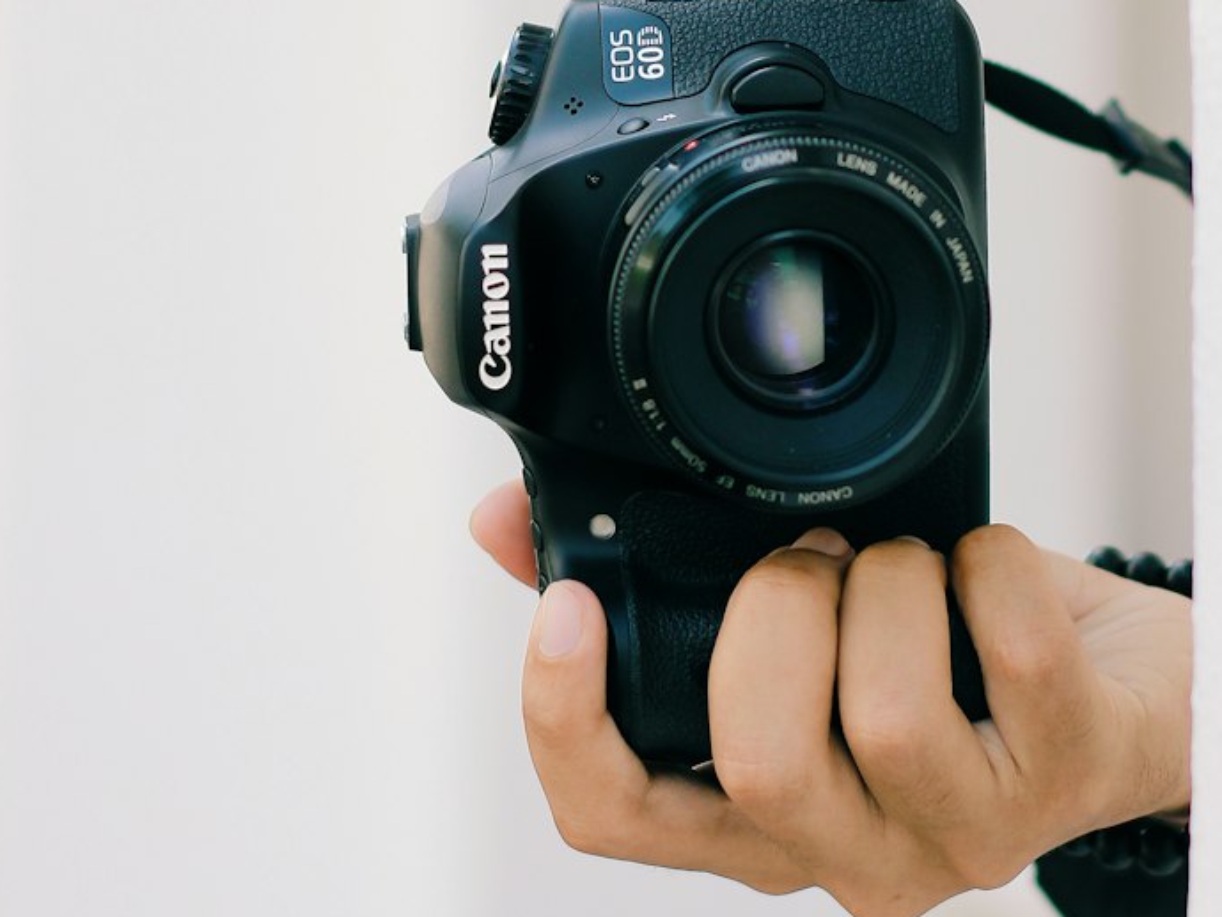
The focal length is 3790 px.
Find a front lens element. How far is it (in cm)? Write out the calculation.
Location: (795, 320)
Endpoints: (790, 405), (800, 238)
Apparent size = sqrt((800 - 790)^2 + (405 - 238)^2) = 167 px
Physical size: about 2.9 cm
Depth = focal length * physical size / apparent size = 3790 * 2.9 / 167 = 65.8 cm
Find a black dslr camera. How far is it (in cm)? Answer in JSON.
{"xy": [724, 286], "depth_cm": 64.6}
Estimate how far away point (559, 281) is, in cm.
68.5
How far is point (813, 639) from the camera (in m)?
0.634
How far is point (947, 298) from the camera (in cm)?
64.4
